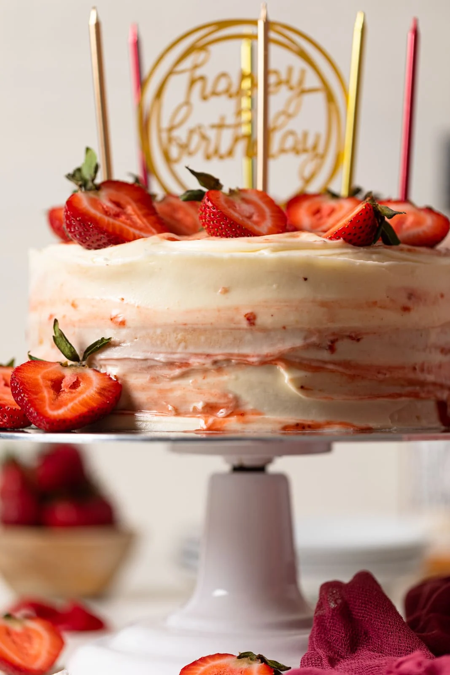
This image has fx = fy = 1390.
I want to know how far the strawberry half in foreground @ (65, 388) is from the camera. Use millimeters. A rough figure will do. 543
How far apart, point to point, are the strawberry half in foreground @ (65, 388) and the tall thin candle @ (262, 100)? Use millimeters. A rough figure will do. 149
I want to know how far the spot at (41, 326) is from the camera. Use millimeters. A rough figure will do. 586
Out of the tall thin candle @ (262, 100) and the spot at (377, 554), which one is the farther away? spot at (377, 554)
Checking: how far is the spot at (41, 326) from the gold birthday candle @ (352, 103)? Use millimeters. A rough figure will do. 170
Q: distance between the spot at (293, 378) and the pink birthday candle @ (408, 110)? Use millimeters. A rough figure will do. 156
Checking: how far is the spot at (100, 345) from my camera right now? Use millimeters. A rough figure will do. 550
